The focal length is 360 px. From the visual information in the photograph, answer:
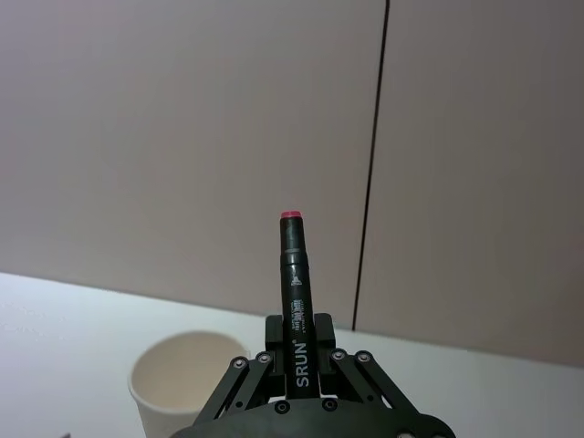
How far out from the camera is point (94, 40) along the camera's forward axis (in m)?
0.459

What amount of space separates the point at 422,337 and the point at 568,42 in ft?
1.183

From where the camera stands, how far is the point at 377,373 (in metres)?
0.142

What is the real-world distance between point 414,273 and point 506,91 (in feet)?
0.737

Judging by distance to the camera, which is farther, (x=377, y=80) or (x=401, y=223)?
(x=401, y=223)

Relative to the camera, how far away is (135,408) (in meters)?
0.371

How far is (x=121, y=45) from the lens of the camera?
1.484 ft

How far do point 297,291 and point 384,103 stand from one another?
0.294 metres

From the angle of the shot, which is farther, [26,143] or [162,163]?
[26,143]

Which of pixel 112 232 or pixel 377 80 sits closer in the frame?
pixel 377 80

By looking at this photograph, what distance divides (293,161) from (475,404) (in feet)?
1.118

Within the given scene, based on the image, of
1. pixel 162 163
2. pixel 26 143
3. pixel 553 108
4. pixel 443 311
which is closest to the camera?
pixel 553 108

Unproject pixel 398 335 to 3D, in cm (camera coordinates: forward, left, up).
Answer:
(48.2, -14.6, -15.6)

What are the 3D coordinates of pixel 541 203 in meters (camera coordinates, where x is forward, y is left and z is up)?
(0.384, -0.272, 0.017)

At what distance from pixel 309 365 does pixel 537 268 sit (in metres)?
0.371

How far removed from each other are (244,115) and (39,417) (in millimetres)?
390

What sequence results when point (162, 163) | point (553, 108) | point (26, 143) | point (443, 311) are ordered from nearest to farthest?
point (553, 108)
point (443, 311)
point (162, 163)
point (26, 143)

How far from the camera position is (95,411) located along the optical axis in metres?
0.366

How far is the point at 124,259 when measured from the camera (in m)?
0.561

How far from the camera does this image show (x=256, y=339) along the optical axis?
18.80 inches

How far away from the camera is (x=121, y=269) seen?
0.568 metres

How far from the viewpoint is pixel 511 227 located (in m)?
0.400

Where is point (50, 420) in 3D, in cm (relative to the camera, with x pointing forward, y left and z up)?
(35.6, 23.9, -20.1)
